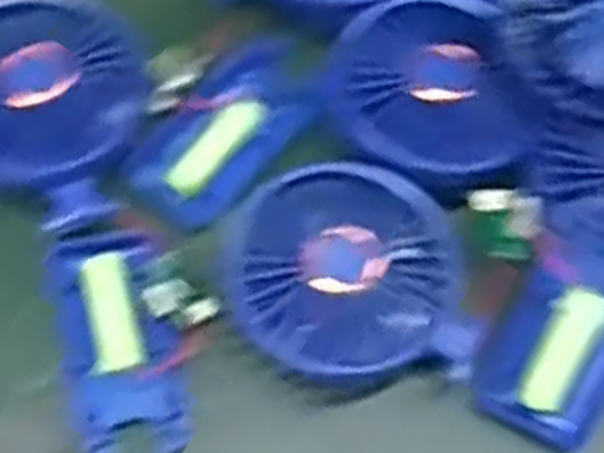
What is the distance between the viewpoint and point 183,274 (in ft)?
1.528

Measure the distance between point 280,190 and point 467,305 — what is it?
8.7 cm

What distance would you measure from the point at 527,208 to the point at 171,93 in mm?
159

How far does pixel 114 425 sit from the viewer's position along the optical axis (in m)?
0.455

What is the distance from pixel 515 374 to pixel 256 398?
102 mm

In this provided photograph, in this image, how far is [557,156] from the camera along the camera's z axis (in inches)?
18.98

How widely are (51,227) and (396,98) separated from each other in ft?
0.496

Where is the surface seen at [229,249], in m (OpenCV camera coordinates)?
(-0.028, 0.009, 0.457)

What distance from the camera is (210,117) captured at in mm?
507

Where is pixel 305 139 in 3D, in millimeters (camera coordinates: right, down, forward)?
(1, -38, 507)

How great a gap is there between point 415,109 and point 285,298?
0.100 meters

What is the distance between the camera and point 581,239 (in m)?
0.463

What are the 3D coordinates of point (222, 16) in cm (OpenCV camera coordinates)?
(-3.5, -9.4, 52.0)

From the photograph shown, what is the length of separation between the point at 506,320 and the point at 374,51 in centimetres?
12.3

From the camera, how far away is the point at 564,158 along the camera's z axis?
1.581ft

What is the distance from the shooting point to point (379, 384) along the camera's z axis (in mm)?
479

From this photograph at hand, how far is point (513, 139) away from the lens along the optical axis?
1.590 feet

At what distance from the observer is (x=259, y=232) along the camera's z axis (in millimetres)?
456
